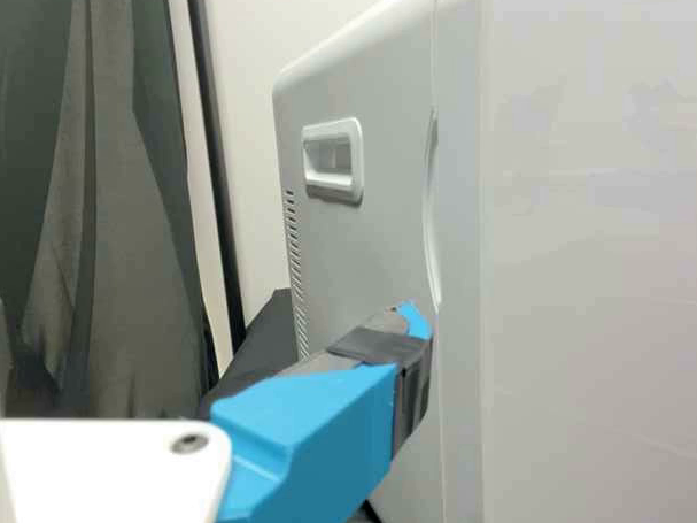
Query: Quick check: how far is the spot at pixel 245,304 from the spot at pixel 4,233?
A) 0.4 m
B) 0.7 m
C) 1.2 m
D) 0.2 m
Result: B)
Query: The spot at pixel 245,304 — depth?
A) 1.6 m
B) 0.8 m
C) 3.4 m
Result: A)
Query: How far away from the viewer does the spot at pixel 199,15 sit?
A) 2.9 m
B) 1.4 m
Result: B)
Query: Checking: how far is the spot at pixel 36,295 from my camera right now?
A) 1.1 m
B) 2.2 m
C) 1.6 m
Result: A)
Query: Of the spot at pixel 505,8 and the spot at pixel 161,60, which sits deeper in the scene?
A) the spot at pixel 505,8
B) the spot at pixel 161,60
Result: B)
